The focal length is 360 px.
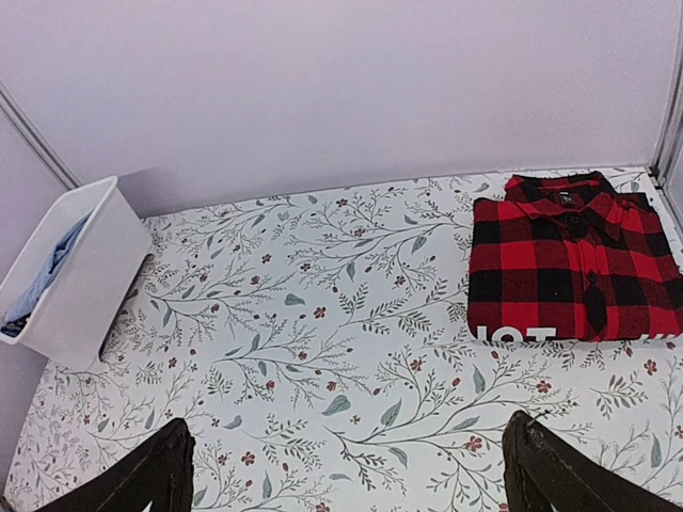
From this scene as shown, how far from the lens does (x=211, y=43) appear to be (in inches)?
16.97

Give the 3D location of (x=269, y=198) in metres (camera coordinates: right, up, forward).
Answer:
(-0.133, 0.099, 0.639)

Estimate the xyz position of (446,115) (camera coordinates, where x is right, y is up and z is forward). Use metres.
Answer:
(0.145, 0.195, 0.474)

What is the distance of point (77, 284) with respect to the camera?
0.465 m

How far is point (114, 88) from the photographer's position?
501 mm

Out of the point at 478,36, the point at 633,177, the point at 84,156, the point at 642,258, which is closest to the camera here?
the point at 642,258

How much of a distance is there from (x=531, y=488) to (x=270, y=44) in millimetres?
514

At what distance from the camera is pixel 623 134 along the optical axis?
0.418 metres

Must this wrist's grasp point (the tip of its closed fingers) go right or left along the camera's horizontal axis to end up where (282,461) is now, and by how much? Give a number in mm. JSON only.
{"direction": "left", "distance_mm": 68}

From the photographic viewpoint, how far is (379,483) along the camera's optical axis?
0.305 metres

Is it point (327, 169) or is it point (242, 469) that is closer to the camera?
point (242, 469)

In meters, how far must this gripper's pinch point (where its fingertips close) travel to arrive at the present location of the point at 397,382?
0.293

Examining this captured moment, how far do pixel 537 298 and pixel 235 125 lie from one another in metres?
0.496

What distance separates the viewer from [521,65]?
15.26 inches

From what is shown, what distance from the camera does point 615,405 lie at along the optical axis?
0.270m

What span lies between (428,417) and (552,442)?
0.958 ft

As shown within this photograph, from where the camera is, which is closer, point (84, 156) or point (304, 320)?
point (304, 320)

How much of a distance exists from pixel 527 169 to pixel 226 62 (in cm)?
48.0

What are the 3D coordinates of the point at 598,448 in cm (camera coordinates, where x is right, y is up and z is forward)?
(24.2, -18.5, 25.3)

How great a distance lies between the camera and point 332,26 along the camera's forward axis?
397 millimetres

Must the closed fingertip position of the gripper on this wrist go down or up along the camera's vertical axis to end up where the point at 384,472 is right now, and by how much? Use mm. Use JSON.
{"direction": "down", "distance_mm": 161}

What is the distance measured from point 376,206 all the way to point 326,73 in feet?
0.686

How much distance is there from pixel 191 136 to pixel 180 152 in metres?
0.051

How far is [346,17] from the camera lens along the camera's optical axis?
38.5 centimetres

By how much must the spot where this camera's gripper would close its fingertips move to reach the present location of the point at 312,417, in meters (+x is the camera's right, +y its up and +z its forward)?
(-0.036, -0.127, 0.277)

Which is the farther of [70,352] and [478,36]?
[70,352]

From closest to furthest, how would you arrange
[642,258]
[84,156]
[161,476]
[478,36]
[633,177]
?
[161,476], [642,258], [478,36], [633,177], [84,156]
